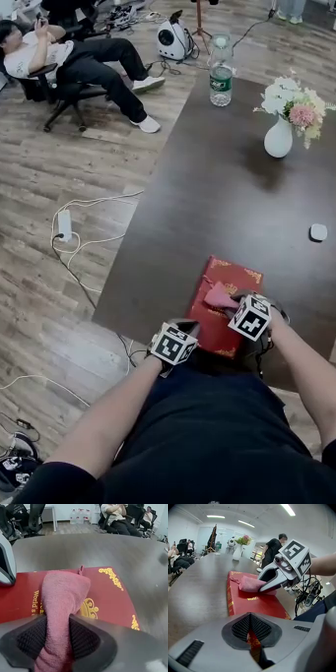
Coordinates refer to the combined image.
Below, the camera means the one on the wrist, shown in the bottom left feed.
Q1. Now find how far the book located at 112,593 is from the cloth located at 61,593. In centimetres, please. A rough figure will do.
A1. 9 centimetres

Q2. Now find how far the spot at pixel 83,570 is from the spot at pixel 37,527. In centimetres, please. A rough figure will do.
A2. 177 centimetres

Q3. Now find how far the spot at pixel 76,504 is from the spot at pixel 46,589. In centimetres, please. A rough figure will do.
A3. 329 centimetres

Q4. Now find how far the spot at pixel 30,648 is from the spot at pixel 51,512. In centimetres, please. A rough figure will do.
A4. 313 centimetres

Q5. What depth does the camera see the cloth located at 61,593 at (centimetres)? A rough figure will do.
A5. 11 centimetres

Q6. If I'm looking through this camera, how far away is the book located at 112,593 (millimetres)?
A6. 148 millimetres

